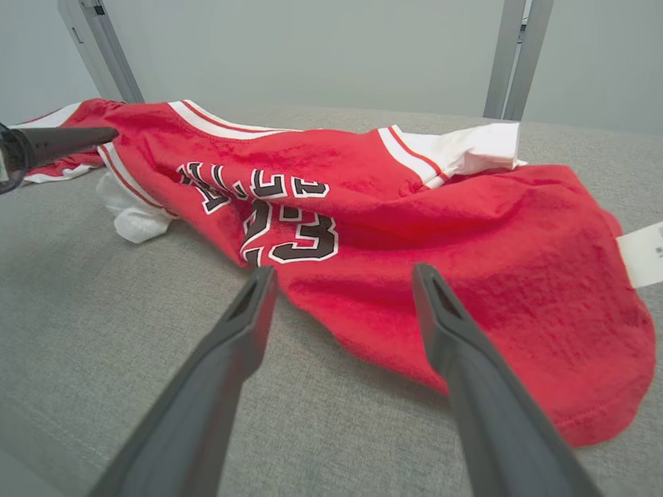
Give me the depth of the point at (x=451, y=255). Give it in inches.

7.1 in

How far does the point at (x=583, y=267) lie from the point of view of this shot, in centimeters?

15.4 cm

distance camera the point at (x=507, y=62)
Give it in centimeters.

61.9 cm

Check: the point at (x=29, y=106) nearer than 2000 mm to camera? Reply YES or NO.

YES

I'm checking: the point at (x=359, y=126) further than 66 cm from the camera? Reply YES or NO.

NO

